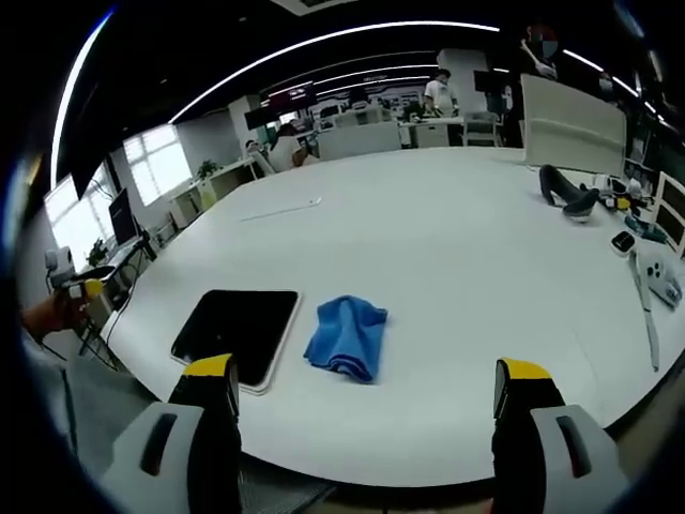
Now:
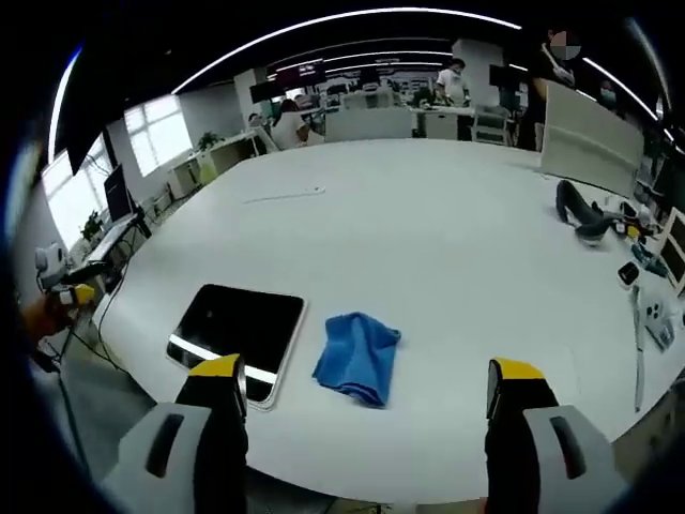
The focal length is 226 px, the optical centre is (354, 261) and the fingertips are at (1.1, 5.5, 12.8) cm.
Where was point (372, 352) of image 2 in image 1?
[359, 329]
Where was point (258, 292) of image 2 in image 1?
[256, 292]
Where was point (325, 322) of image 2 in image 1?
[317, 309]
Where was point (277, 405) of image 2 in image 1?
[272, 386]
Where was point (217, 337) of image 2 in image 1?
[217, 337]
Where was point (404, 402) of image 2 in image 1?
[394, 376]
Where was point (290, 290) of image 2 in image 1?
[286, 287]
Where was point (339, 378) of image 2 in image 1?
[329, 355]
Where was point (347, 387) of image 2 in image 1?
[335, 360]
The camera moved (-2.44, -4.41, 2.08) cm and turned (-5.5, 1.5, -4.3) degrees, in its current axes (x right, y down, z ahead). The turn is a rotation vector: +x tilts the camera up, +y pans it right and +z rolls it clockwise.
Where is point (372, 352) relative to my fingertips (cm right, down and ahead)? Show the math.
Same point in image 1: (359, 329)
Lens distortion: small
With the camera's turn undone = (359, 329) rotated by (5.5, -1.5, 4.3) degrees = (349, 306)
Parallax in y = 306 - 352 = -46 px
Pixels from centre = 306 - 261 = 45 px
Depth = (focal length × move down - pixels from centre × move ahead) / parallax = (226 × (-4.41) - 45 × 2.08) / (-46) = (-996.66 - 93.6) / (-46) = -1090.26 / (-46) = 23.7 cm
Right of the camera ≈ 2.0 cm
Down from the camera ≈ 10.2 cm
Offset = (right, down, depth) - fingertips = (2.0, 10.2, 23.7) - (1.1, 5.5, 12.8) = (0.9, 4.7, 10.9) cm
Would the fingertips close on that exact spot? no
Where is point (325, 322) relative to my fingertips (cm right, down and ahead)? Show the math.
Same point in image 1: (317, 309)
Lens distortion: small
With the camera's turn undone = (317, 309) rotated by (5.5, -1.5, 4.3) degrees = (309, 284)
Parallax in y = 284 - 322 = -38 px
Pixels from centre = 284 - 261 = 23 px
Depth = (focal length × move down - pixels from centre × move ahead) / parallax = (226 × (-4.41) - 23 × 2.08) / (-38) = (-996.66 - 47.84) / (-38) = -1044.5 / (-38) = 27.5 cm
Right of the camera ≈ -3.6 cm
Down from the camera ≈ 7.8 cm
Offset = (right, down, depth) - fingertips = (-3.6, 7.8, 27.5) - (1.1, 5.5, 12.8) = (-4.7, 2.3, 14.7) cm
Would the fingertips close on that exact spot? no
